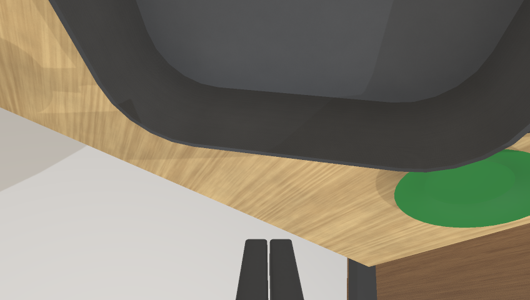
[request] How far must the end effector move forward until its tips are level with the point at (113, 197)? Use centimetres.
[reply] I'd say 25.6 cm.
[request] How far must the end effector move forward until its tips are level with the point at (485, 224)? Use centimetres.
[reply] I'd say 15.5 cm.
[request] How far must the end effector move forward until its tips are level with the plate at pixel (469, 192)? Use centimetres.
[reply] I'd say 16.3 cm.
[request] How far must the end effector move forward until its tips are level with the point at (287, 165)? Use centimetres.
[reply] I'd say 20.5 cm.
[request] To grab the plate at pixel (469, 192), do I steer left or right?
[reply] My answer: right.
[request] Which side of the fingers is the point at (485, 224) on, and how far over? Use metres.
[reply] My estimate is 0.246 m to the right.
